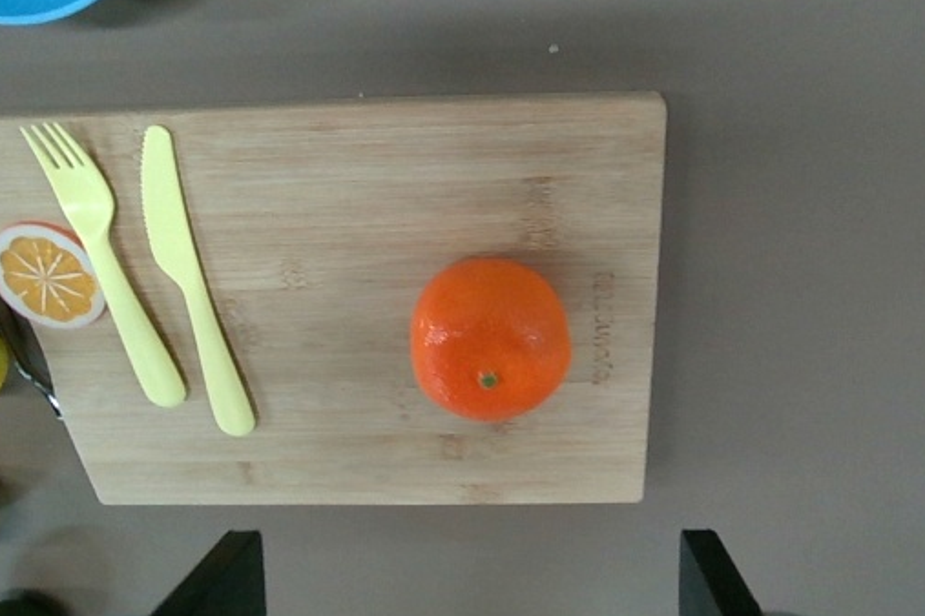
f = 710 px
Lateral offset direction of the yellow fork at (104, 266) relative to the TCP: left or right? left
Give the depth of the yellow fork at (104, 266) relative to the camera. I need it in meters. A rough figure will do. 0.34 m
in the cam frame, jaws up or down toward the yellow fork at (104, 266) up
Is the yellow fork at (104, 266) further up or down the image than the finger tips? up
